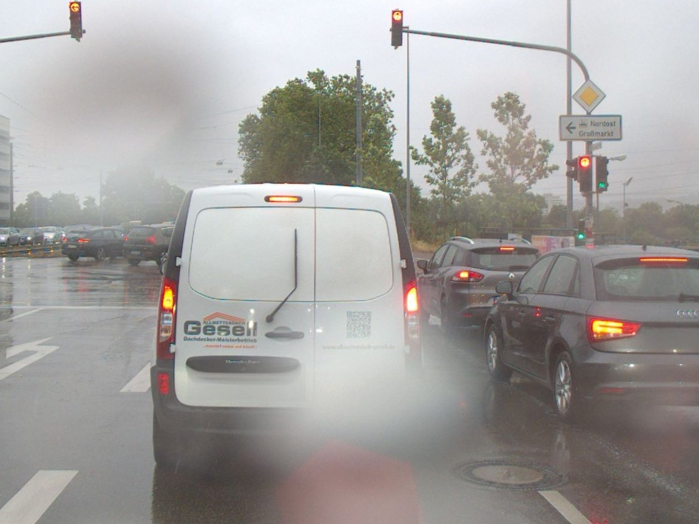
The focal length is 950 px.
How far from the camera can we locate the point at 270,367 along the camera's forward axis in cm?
574

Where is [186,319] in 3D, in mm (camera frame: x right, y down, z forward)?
(-988, 333, 5726)

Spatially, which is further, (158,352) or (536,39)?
(536,39)

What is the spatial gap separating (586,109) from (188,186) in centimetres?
1905

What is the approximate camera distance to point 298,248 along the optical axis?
5758 millimetres

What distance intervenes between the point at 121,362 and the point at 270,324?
908mm

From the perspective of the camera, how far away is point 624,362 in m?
7.36

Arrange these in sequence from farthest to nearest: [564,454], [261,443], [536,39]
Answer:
[536,39] → [564,454] → [261,443]

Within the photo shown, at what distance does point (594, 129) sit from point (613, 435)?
1698cm

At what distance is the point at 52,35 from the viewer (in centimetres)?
2239

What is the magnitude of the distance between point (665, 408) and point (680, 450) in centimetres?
31

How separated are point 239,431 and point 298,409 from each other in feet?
1.21

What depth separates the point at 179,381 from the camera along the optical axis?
5.72m

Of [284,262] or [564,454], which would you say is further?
[564,454]

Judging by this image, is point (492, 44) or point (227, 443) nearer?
point (227, 443)

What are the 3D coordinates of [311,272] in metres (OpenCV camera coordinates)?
(-0.23, 0.06, 5.74)

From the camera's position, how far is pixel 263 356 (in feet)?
18.7

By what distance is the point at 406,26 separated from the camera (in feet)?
75.7

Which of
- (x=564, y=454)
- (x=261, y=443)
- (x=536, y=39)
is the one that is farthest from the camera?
(x=536, y=39)

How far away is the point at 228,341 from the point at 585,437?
127 inches

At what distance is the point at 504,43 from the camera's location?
76.6 feet

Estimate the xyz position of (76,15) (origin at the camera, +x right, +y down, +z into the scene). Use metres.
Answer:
(-6.45, -5.55, 22.13)

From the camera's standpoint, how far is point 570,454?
24.8 feet
